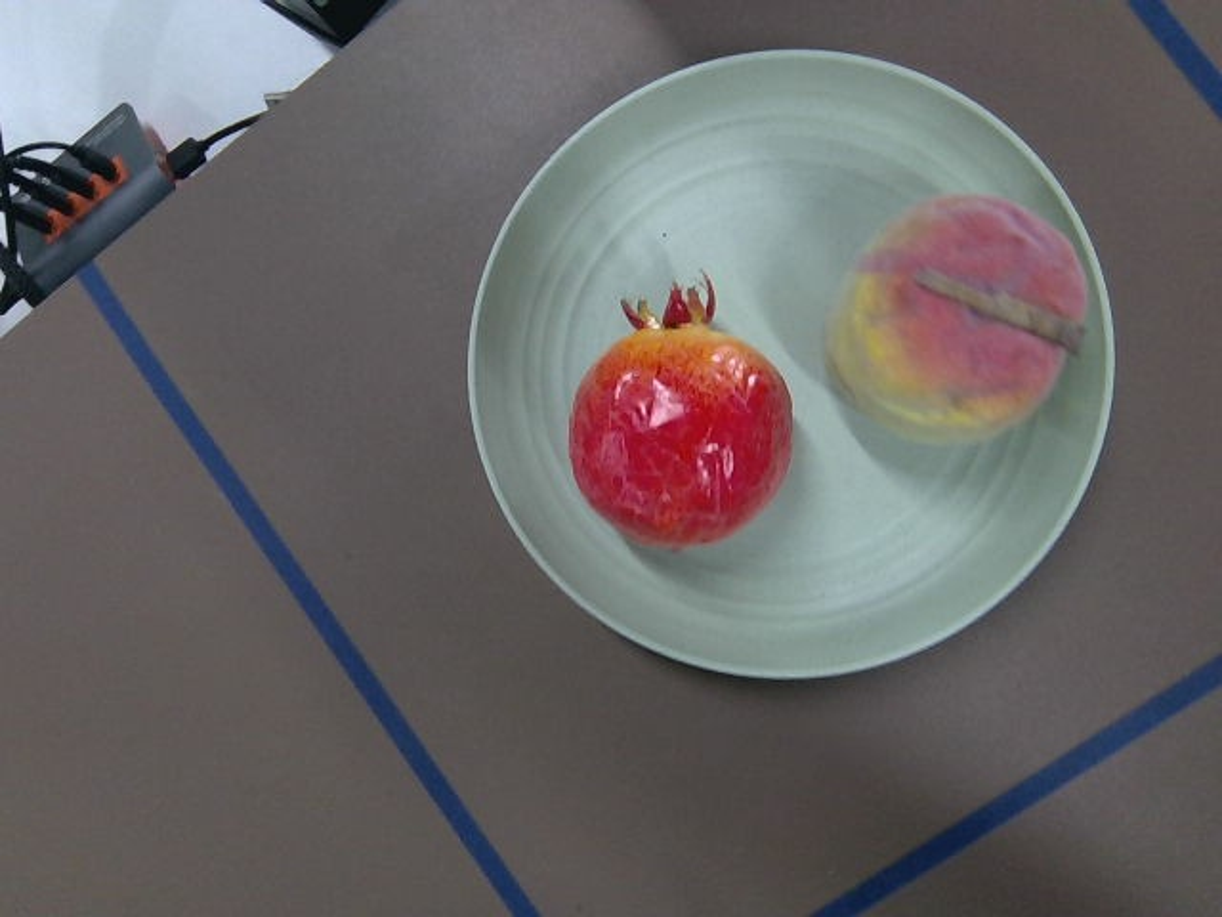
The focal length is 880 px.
To fit around the peach at (957, 323), the fingers should spread 7.2 cm.
